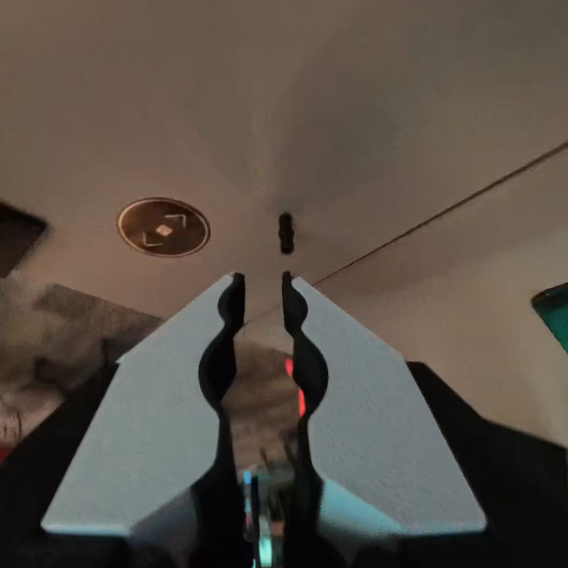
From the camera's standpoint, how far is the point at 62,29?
0.107 metres

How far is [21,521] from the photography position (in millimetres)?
59

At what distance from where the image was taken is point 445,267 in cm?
20.9

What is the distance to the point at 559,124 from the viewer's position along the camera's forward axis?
144 mm

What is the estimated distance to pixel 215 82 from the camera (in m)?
0.122

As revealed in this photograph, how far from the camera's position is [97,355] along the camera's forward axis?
194.2 centimetres

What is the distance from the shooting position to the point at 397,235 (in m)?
0.186

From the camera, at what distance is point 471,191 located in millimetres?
167

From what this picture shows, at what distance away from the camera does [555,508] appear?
0.064 metres

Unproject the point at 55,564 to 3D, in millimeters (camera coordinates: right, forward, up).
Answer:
(-31, 54, -38)
